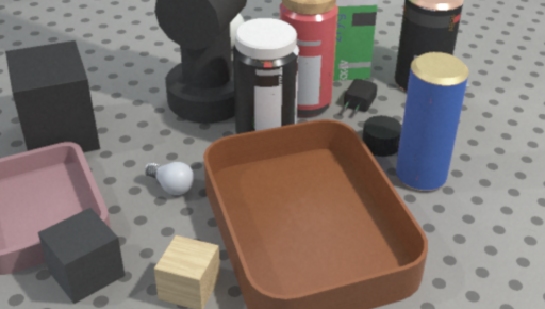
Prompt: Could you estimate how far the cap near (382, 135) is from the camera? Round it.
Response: 72cm

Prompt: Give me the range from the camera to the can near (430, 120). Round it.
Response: 63cm

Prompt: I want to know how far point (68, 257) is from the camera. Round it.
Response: 56cm

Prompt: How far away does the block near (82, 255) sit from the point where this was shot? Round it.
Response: 56cm

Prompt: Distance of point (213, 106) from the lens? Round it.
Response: 76cm

